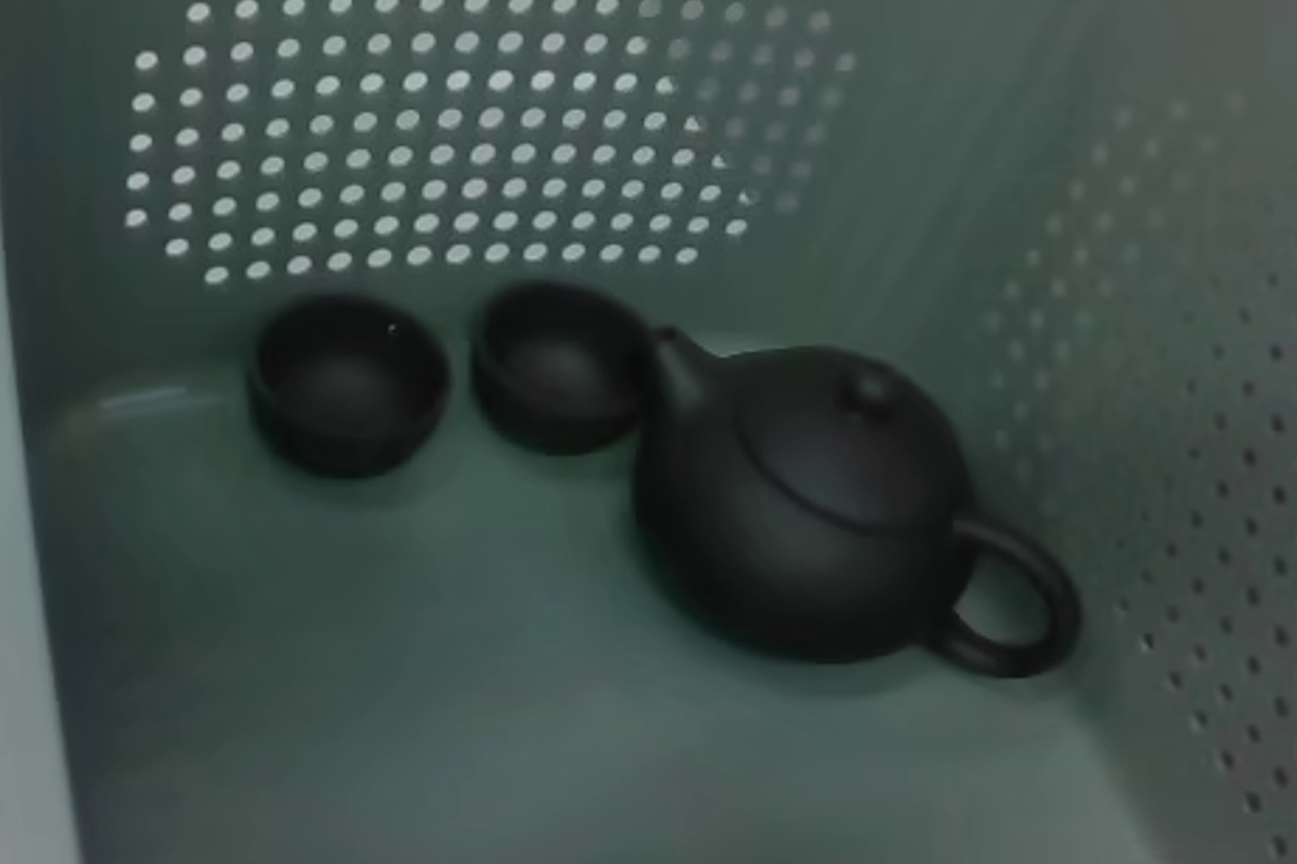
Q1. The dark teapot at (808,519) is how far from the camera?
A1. 14.9 inches.

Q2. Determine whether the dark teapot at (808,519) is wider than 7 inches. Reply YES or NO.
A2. NO.

